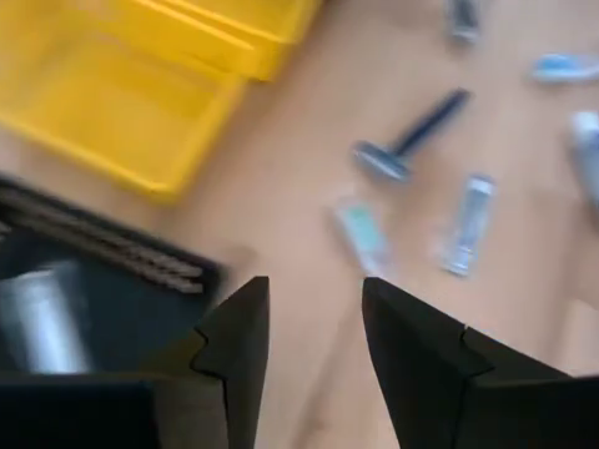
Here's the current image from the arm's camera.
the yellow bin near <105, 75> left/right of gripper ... left
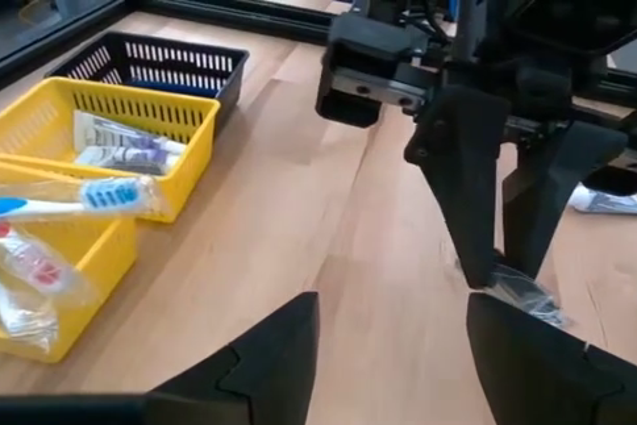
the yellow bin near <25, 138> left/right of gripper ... left
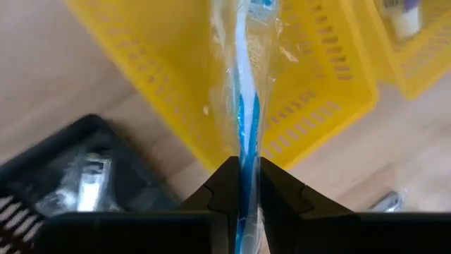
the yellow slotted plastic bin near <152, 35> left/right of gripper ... left
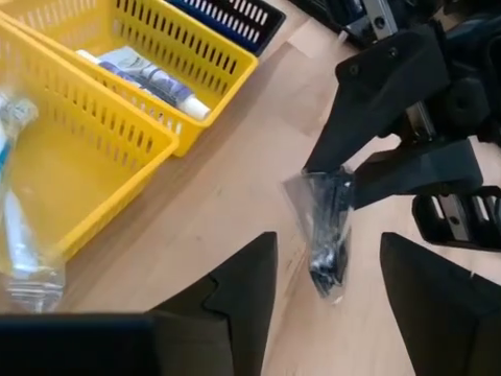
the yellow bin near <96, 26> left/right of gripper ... left
